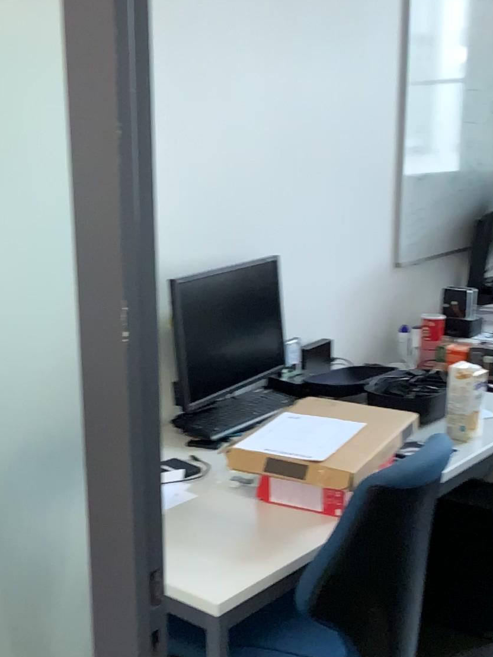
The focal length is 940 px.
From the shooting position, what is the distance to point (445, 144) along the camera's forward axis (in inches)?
153

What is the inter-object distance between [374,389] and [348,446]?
2.31 feet

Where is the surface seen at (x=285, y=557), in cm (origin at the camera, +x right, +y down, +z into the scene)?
(8, 46, 190)

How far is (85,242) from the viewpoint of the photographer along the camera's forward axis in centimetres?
100

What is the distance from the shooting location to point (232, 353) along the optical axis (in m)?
2.72

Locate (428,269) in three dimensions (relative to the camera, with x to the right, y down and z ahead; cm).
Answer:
(75, -24, 398)

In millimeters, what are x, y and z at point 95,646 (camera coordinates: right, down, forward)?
(-181, 382, 1113)

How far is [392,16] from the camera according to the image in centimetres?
351

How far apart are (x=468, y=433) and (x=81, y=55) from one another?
153 centimetres

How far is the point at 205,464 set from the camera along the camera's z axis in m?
2.23

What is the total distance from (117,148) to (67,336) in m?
0.21

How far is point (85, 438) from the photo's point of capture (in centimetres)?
104

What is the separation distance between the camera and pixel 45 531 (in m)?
1.13

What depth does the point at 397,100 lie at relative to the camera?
358 cm

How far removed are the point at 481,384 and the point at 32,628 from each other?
2.37 meters

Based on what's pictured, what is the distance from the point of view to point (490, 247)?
4121mm
